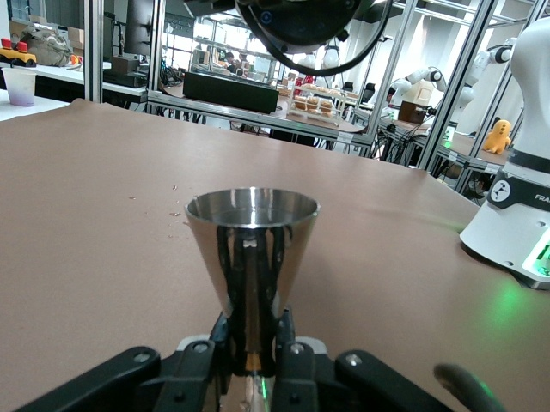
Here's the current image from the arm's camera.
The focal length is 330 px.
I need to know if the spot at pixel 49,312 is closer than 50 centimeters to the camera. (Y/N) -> Y
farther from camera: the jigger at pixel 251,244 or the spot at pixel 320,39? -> The spot at pixel 320,39 is deeper.
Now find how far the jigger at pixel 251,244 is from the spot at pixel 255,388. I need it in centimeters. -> It comes to 6.3 centimeters.
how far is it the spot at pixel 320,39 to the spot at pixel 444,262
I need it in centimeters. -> I'd say 40.6 centimeters.
